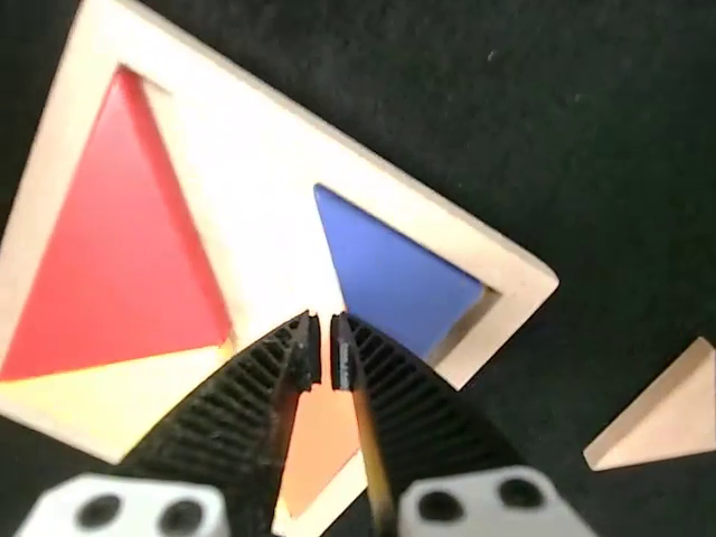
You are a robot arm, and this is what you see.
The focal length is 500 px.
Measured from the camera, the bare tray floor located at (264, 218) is 13 cm away.
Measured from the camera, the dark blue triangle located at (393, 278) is 13 cm away.
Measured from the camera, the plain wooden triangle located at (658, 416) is 15 cm away.
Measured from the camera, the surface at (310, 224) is 13 cm away.
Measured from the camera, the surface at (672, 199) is 12 cm away.
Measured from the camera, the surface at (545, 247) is 13 cm away.
